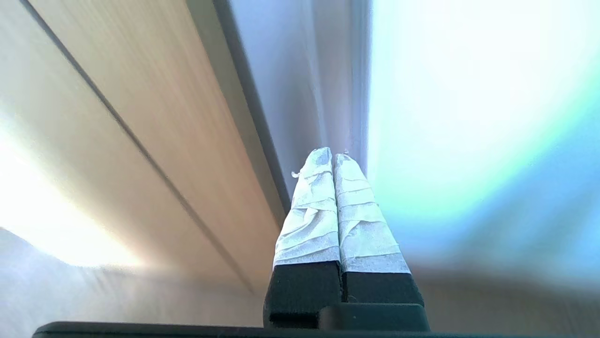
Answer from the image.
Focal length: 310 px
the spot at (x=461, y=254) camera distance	0.757 m.
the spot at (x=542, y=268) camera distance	0.705 m.
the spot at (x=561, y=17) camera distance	0.327 m.
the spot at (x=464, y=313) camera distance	0.806 m.
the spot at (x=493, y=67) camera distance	0.384 m.
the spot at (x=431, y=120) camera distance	0.468 m.
